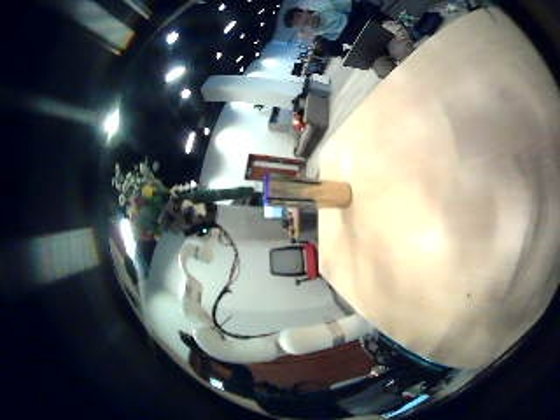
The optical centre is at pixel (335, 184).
Can you tell how far pixel (373, 172) is from the camera?
Options: 26.6 cm | 37.4 cm

37.4 cm

Can you tell how far pixel (324, 137) is from the camera?
Options: 569.4 cm | 284.1 cm

284.1 cm

Can you tell how far pixel (447, 144) is from the camera?
Options: 26.9 cm | 18.7 cm

18.7 cm

